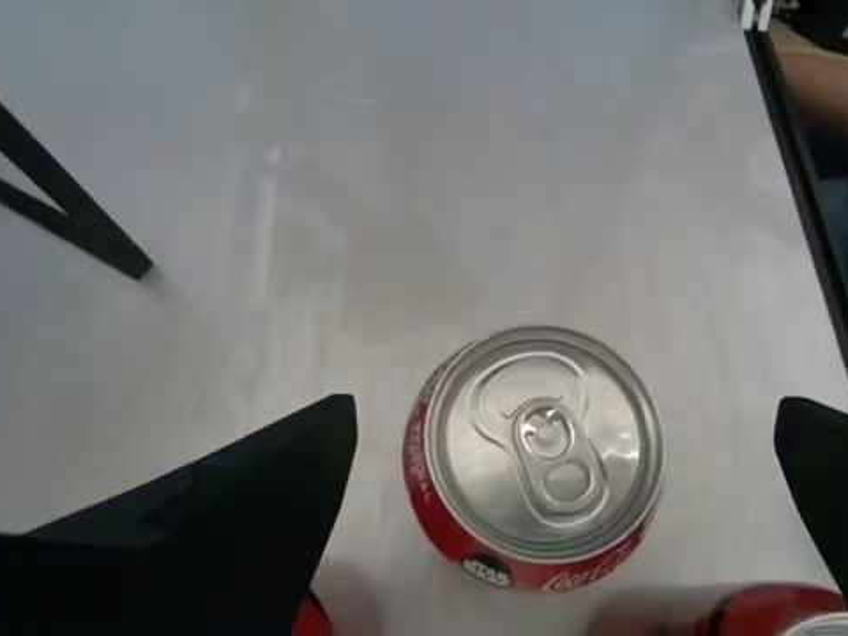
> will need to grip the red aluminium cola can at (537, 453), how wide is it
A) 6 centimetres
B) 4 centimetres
A
